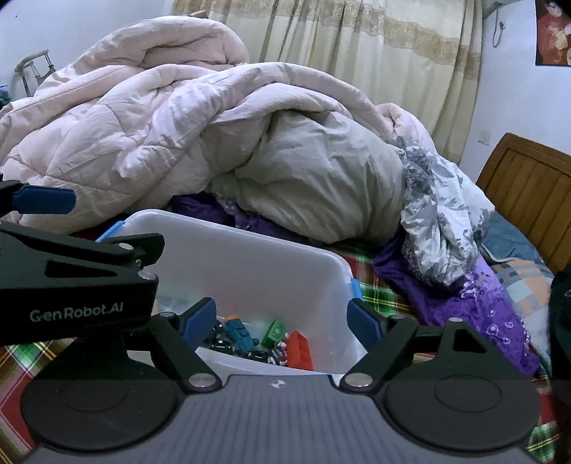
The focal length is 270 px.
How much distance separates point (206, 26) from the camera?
462 mm

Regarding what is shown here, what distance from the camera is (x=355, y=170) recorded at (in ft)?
1.540

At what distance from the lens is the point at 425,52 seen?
1.327m

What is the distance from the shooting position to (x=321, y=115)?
485mm

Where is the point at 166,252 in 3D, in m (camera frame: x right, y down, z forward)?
(-0.148, 0.017, 0.317)

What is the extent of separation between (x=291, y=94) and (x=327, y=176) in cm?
16.7

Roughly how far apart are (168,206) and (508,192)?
4.775 feet

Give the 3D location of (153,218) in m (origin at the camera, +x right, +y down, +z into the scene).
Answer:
(-0.156, -0.026, 0.297)

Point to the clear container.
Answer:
(249, 264)

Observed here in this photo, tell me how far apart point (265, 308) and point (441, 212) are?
15.24 inches

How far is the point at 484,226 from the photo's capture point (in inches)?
18.87

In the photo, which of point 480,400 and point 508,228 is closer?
point 480,400

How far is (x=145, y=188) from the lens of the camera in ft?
1.393

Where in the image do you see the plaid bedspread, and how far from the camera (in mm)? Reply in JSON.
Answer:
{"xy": [378, 285], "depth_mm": 500}

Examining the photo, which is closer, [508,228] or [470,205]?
[470,205]

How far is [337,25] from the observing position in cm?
135.8

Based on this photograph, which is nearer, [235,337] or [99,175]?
[235,337]

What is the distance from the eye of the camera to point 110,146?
0.349 metres

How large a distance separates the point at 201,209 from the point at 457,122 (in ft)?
6.408

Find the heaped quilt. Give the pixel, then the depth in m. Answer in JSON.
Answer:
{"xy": [161, 117], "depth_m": 0.400}
